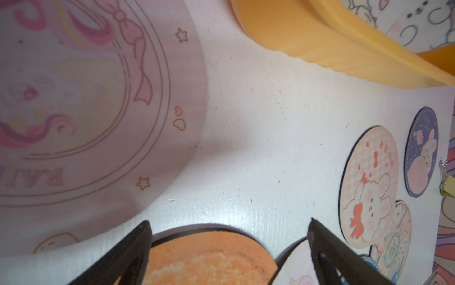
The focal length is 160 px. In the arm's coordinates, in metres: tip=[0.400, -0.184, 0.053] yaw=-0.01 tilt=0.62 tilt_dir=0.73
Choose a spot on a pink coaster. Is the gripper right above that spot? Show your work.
Pink coaster: pixel (86, 111)
Going straight down, the gripper lands at: (206, 205)
Offset right in the image ≈ -0.071 m
Offset up in the image ≈ 0.066 m
Image right, in the arm's axes = (cos(yaw), sin(yaw)) = (cos(-0.01), sin(-0.01)) = (1.000, -0.010)
Image up, in the arm's axes = (-sin(yaw), cos(yaw)) = (0.010, 1.000)
Move = offset right * image right + offset up * image up = -0.071 * (1.000, -0.010) + 0.066 * (0.010, 1.000) = (-0.070, 0.067) m
New position = tip + move = (0.400, -0.184) + (-0.070, 0.067) = (0.330, -0.117) m
Distance to move = sqrt((-0.070)^2 + 0.067^2) = 0.097 m
Lined up (within 0.02 m)? 0.097 >= 0.02, so no
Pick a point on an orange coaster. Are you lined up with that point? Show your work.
Orange coaster: pixel (209, 259)
Going straight down, the gripper lands at: (206, 205)
Offset right in the image ≈ 0.001 m
Offset up in the image ≈ -0.039 m
Image right, in the arm's axes = (cos(yaw), sin(yaw)) = (cos(-0.01), sin(-0.01)) = (1.000, -0.010)
Image up, in the arm's axes = (-sin(yaw), cos(yaw)) = (0.010, 1.000)
Move = offset right * image right + offset up * image up = 0.001 * (1.000, -0.010) + (-0.039) * (0.010, 1.000) = (0.001, -0.039) m
New position = tip + move = (0.400, -0.184) + (0.001, -0.039) = (0.401, -0.223) m
Distance to move = sqrt(0.001^2 + (-0.039)^2) = 0.039 m
Lined up (within 0.02 m)? 0.039 >= 0.02, so no
